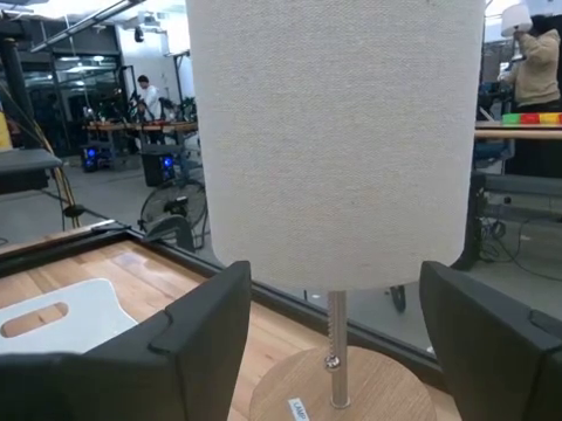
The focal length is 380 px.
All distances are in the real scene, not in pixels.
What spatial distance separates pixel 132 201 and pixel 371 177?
3.420m

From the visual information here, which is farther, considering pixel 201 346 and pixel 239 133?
pixel 239 133

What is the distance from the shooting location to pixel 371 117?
173 millimetres

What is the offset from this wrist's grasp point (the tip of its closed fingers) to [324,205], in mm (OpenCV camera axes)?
(4, -22, 77)

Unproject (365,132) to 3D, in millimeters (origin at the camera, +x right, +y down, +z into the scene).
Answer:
(40, -36, 175)

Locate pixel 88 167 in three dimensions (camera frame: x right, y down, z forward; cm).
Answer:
(-236.2, -52.7, 480.8)

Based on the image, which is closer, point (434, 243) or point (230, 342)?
point (230, 342)

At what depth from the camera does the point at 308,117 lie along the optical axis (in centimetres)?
17.7

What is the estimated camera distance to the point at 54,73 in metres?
4.562

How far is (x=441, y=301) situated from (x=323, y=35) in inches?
4.99

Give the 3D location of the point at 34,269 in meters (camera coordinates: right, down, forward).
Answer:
(-0.411, 0.099, 0.656)

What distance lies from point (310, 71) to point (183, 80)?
16.704 feet

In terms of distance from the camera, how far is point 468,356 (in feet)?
0.258

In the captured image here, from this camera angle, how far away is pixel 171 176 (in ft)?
13.240

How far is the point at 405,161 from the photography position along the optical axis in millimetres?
177

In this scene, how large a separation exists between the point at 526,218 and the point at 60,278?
9.001ft

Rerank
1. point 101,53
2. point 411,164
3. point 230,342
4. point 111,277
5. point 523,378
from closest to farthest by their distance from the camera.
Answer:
point 523,378, point 230,342, point 411,164, point 111,277, point 101,53

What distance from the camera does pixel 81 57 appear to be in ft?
15.268

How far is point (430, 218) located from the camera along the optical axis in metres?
0.184

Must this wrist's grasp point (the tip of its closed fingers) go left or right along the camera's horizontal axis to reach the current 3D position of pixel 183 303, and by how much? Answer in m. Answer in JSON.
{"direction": "left", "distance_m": 0.037}

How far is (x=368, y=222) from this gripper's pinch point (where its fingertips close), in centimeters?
8.1

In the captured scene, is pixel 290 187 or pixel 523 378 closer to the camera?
pixel 523 378

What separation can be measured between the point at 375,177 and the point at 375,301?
1.834m

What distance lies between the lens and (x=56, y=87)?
4597mm

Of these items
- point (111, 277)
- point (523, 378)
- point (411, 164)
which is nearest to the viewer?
point (523, 378)

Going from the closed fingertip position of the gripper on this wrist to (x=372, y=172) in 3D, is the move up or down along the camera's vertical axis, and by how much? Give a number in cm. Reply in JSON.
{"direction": "up", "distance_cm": 3.7}

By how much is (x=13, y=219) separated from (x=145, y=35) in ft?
8.908
